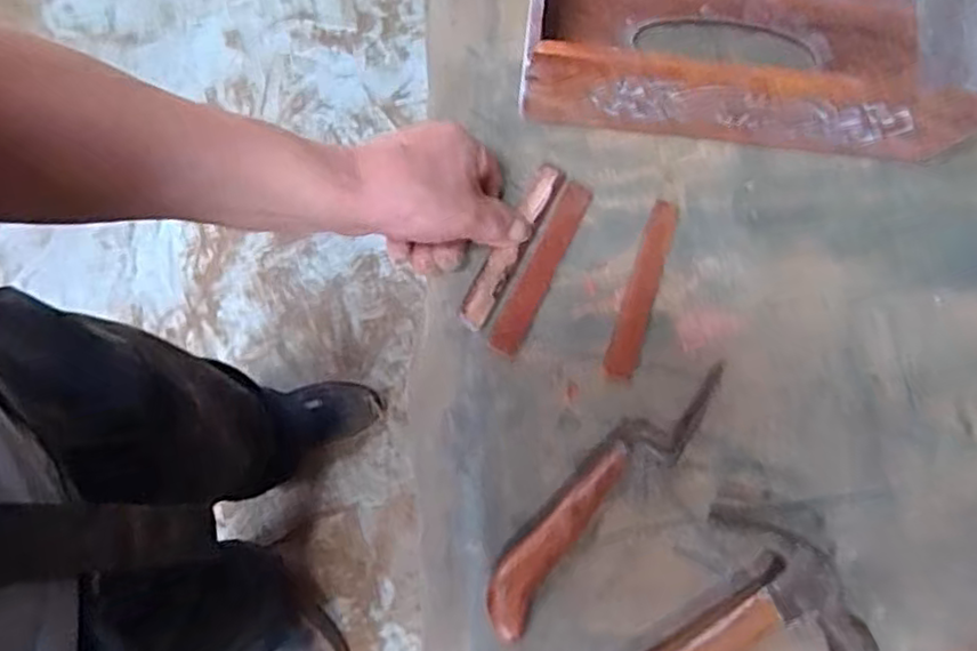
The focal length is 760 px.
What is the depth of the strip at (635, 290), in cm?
47.5
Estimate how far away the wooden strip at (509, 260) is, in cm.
47.9
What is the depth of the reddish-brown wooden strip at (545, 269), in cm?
47.7
